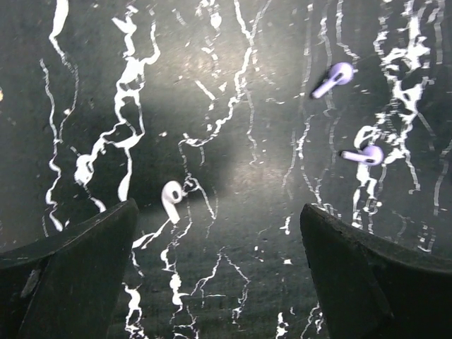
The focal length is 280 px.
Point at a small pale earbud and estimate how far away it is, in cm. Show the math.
Position in the image: (171, 192)
Edge pixels: (171, 181), (171, 222)
Span in the image = 222 − 181 = 41 px
Physical span ≈ 3.1 cm
Distance from the camera = focal length × physical span ÷ span in the image = 280 × 3.1 ÷ 41 = 21.2 cm
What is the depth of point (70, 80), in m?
0.169
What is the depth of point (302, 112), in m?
0.210
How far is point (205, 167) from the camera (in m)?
0.203
